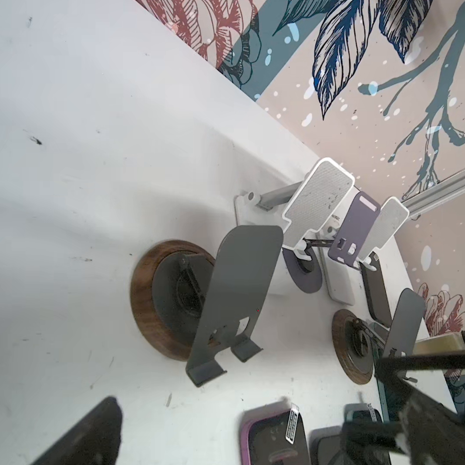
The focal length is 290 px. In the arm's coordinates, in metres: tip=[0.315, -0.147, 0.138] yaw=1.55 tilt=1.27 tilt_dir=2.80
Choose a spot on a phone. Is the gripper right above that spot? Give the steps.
Phone: pixel (275, 460)
Spot straight below the gripper: (99, 442)
Error right in the image ≈ 0.139 m
Error up in the image ≈ -0.002 m
Image right, in the arm's axes = (cos(yaw), sin(yaw)) = (cos(1.55), sin(1.55)) = (0.021, 1.000)
Image up, in the arm's axes = (-sin(yaw), cos(yaw)) = (-1.000, 0.021)
Move = error right × image right + error up × image up = 0.139 × (0.021, 1.000) + (-0.002) × (-1.000, 0.021) = (0.005, 0.139) m
Target = tip + move = (0.315, -0.147) + (0.005, 0.139) = (0.320, -0.008) m
Distance to move = √(0.005² + 0.139²) = 0.139 m
Lined up (within 0.02 m)? 0.139 ≥ 0.02, so no
